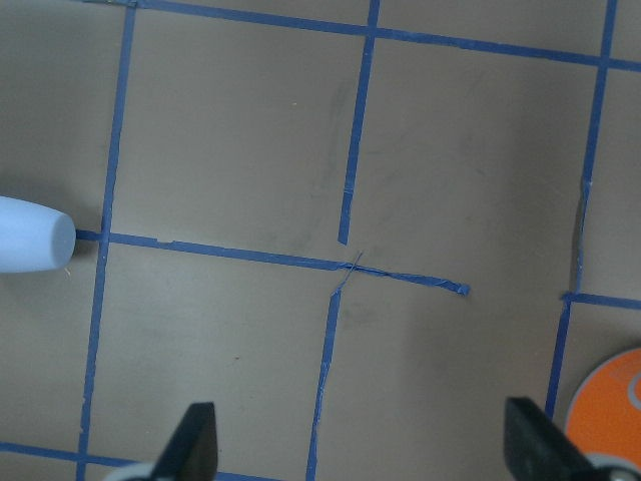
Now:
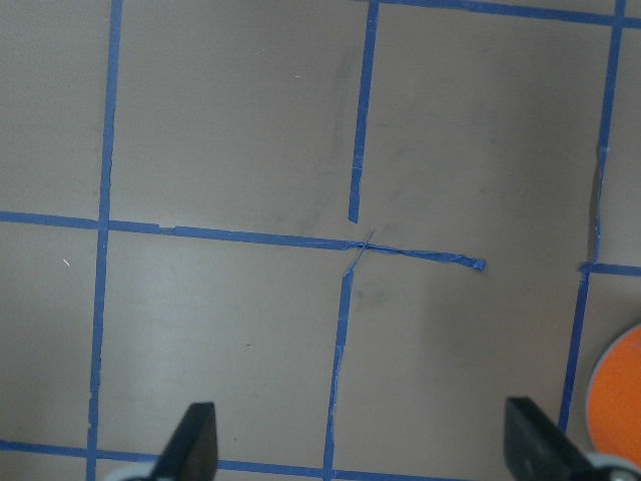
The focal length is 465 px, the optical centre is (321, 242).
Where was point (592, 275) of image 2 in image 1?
[573, 304]
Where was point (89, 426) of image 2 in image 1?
[81, 430]
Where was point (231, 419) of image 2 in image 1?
[218, 430]
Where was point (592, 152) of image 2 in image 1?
[576, 185]
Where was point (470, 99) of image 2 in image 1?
[458, 131]
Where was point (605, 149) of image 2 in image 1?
[588, 183]
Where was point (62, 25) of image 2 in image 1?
[76, 48]
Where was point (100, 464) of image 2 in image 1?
[91, 468]
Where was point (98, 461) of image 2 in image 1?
[88, 465]
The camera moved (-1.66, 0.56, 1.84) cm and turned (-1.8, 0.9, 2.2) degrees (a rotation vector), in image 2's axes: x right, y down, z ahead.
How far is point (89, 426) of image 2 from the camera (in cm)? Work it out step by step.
Same point in image 1: (81, 430)
Lens distortion: small
With the camera's turn undone = (81, 430) rotated by (1.8, -0.9, -2.2) degrees = (82, 424)
Parallax in x = 82 − 89 = -7 px, too small to triangulate
Estimated depth ≈ 47.4 cm
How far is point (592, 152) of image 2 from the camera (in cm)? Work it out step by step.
Same point in image 1: (576, 185)
Lens distortion: small
With the camera's turn undone = (576, 185) rotated by (1.8, -0.9, -2.2) degrees = (565, 161)
Parallax in x = 565 − 592 = -27 px
Pixels from centre = 565 − 321 = 244 px
Depth = (focal length × move right − pixels from centre × move ahead) / parallax = (465 × (-1.66) − 244 × 1.84) / (-27) = (-771.9 − 448.96) / (-27) = -1220.86 / (-27) = 45.2 cm
